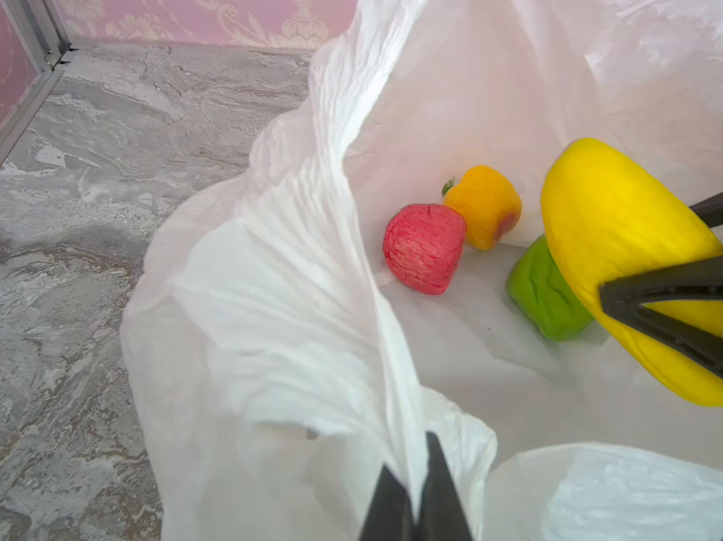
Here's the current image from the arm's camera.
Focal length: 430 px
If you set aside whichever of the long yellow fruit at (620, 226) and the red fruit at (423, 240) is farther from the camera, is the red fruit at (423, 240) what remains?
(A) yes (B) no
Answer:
B
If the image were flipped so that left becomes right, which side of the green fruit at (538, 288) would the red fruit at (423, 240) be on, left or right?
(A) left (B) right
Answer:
B
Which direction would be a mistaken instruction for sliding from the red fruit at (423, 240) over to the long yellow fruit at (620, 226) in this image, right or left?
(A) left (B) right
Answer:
A
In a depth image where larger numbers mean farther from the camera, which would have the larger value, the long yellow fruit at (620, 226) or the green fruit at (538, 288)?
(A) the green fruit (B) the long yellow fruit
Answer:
A
